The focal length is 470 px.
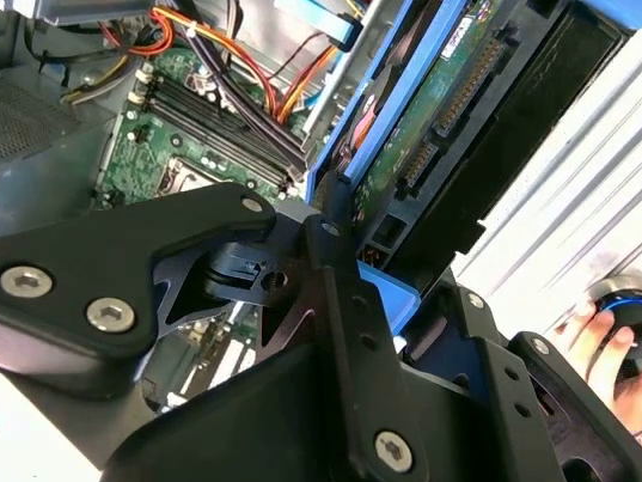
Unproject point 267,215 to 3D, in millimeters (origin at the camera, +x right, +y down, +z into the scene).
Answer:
(-13, -6, 113)

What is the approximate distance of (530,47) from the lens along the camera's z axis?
0.101m

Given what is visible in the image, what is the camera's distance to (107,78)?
39.6cm

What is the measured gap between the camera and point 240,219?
0.106 m

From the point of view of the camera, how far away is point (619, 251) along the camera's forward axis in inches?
16.65

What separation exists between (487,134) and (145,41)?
1.106ft

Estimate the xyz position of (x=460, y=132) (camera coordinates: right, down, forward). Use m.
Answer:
(0.033, -0.026, 0.112)

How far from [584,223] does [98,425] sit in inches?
17.44

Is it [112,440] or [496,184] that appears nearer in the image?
[112,440]

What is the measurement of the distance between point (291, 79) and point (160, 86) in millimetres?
107

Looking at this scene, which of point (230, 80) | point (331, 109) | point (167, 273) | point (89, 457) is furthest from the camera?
point (230, 80)

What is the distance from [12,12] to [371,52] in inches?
12.87

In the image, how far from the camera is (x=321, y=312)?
0.088 m

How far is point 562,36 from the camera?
99 mm

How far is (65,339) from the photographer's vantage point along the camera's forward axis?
6.3cm

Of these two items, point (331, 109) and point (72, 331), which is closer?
point (72, 331)

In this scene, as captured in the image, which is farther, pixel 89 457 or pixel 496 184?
pixel 496 184

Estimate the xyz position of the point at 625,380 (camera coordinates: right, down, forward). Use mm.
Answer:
(295, 135, 440)

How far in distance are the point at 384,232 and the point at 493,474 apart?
69mm

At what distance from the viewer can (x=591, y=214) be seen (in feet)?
1.351

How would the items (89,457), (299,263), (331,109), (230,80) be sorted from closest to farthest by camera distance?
(89,457), (299,263), (331,109), (230,80)

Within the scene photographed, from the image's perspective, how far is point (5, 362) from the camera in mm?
65

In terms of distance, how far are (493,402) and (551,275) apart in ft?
1.339
